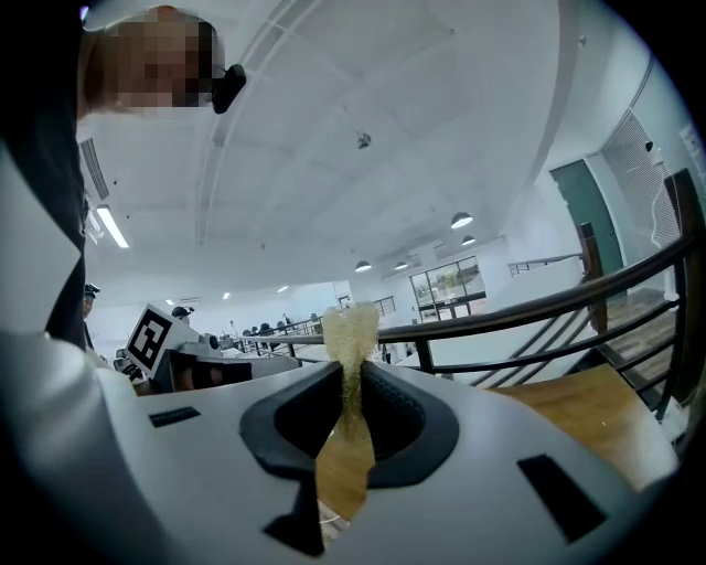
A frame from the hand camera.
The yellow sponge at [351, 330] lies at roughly 0.11 meters from the camera.
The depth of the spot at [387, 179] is 3.23 meters.
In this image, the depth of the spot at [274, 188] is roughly 2.80 meters.
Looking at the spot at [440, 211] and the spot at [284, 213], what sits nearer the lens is the spot at [284, 213].
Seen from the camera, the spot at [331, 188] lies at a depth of 3.23 meters.
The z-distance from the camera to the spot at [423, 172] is 3.10 meters.
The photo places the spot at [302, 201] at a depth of 3.39 meters.
